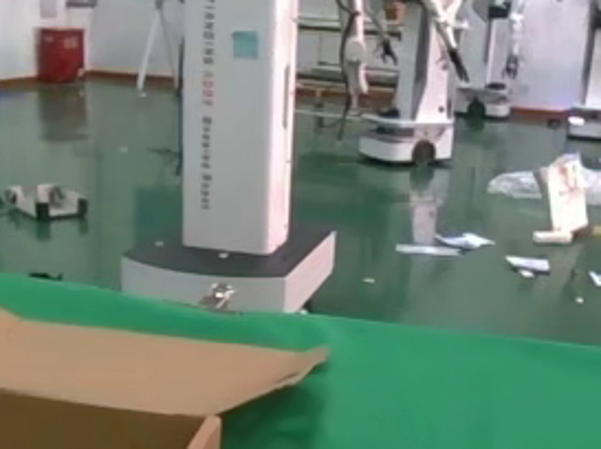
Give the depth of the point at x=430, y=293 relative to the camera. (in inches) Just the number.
128.3
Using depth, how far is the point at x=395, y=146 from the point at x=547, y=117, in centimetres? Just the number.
178.1
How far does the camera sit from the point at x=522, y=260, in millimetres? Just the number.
3719
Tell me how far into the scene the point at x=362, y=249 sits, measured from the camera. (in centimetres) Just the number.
377.6
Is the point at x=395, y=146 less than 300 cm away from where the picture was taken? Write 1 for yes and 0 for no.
0
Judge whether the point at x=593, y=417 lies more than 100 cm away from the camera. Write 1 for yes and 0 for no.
0
